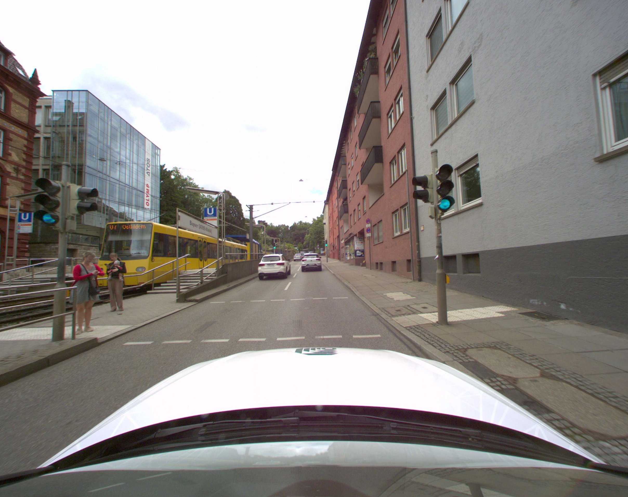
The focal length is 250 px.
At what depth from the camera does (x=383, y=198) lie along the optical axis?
1523 cm

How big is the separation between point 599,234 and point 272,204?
18467mm

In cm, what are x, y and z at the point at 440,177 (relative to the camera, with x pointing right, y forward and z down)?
(233, 466, -129)

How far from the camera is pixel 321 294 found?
31.9ft

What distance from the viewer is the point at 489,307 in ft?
18.7

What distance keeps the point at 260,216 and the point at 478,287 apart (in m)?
16.6

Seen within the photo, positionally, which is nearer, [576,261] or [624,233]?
[624,233]

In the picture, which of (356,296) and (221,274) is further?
(221,274)

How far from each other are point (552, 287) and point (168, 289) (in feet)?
42.1

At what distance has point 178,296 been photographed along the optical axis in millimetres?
8695

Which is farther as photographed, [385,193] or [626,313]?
[385,193]

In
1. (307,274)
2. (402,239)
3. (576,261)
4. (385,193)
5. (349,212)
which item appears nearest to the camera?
(576,261)

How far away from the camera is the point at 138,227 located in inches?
485

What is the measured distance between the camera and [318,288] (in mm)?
11267

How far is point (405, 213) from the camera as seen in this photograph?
12901 millimetres

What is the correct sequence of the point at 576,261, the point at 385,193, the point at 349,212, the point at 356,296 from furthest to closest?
1. the point at 349,212
2. the point at 385,193
3. the point at 356,296
4. the point at 576,261

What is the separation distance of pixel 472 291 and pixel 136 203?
133 feet

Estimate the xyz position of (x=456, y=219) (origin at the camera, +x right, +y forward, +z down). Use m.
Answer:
(4.37, 7.75, -0.88)

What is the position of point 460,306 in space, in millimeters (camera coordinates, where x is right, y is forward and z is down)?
(3536, 6085, 1375)

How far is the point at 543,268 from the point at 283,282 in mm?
11450

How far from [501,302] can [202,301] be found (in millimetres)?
8932

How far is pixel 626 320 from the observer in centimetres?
364

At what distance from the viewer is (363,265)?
75.6 feet
